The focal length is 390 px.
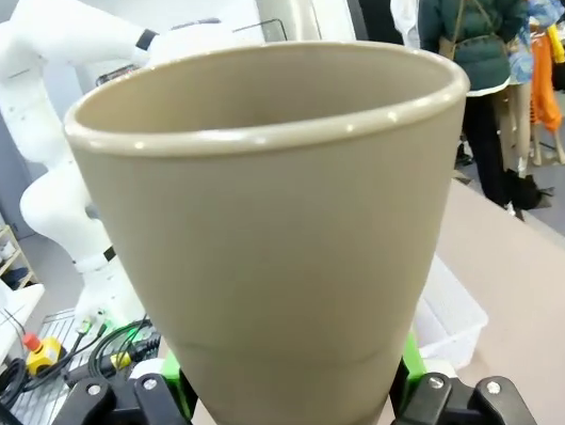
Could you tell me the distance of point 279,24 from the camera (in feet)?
11.883

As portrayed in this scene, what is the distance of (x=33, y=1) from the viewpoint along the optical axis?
482mm

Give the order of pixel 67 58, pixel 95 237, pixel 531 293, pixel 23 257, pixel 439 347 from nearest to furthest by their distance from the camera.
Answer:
pixel 439 347, pixel 531 293, pixel 67 58, pixel 95 237, pixel 23 257

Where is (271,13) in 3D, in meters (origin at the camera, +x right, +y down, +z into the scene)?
(-0.120, -2.029, 3.611)

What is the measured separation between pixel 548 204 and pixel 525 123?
0.512 meters

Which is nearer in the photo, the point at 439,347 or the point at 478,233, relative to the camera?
the point at 439,347

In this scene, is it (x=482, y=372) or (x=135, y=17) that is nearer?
(x=482, y=372)

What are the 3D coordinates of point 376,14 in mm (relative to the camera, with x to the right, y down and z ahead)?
(1023, -2158, 3773)

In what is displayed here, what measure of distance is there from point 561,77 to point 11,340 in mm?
5325

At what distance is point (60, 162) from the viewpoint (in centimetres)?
70.2

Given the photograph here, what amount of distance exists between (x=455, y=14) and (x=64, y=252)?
3656 mm

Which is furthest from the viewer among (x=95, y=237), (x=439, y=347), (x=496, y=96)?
(x=496, y=96)

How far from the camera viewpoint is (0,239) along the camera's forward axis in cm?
262.6

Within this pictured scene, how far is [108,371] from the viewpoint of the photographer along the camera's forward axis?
2.193ft

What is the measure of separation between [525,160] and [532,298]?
190.5 cm

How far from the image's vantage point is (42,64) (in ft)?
2.062

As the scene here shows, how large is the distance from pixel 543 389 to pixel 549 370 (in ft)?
0.084

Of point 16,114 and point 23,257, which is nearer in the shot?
point 16,114

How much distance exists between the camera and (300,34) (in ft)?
12.272

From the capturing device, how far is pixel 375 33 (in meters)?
3.854

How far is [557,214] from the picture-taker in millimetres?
1812

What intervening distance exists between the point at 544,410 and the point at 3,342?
3.590 ft

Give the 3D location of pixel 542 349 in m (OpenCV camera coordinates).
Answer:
(0.275, 0.146, 0.329)
